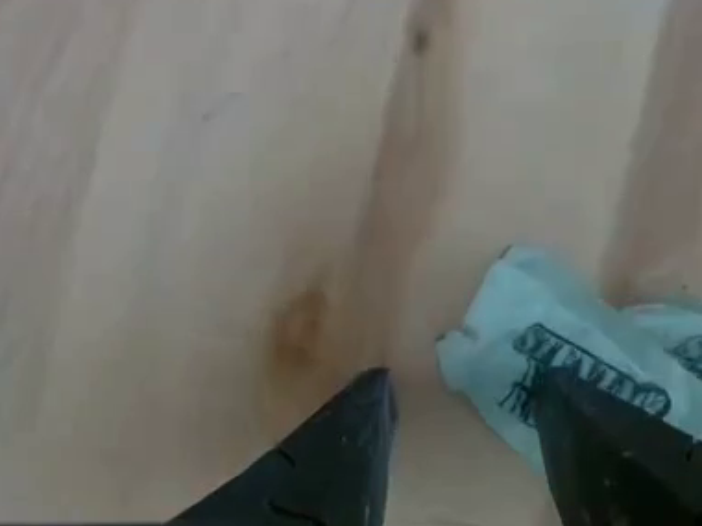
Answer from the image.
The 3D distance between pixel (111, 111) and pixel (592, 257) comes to 9.2 centimeters.
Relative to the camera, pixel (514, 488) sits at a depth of 11.4 centimeters.
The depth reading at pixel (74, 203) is 10.7 centimeters.
